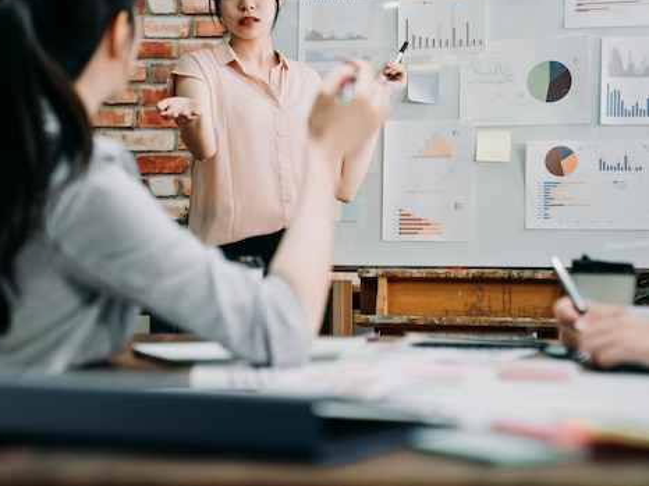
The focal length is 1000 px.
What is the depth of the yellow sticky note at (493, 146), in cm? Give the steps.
Endpoints: (475, 146), (511, 146)
Real size ≈ 10.0 cm
Size in pixels = 511 - 475 = 36 px
Distance = focal length * real size / size in pixels = 1000 * 10.0 / 36 = 277.8 cm
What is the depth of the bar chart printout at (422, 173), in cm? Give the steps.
Endpoints: (427, 120), (427, 241)
Real size ≈ 33.9 cm
Size in pixels = 241 - 120 = 121 px
Distance = focal length * real size / size in pixels = 1000 * 33.9 / 121 = 280.2 cm
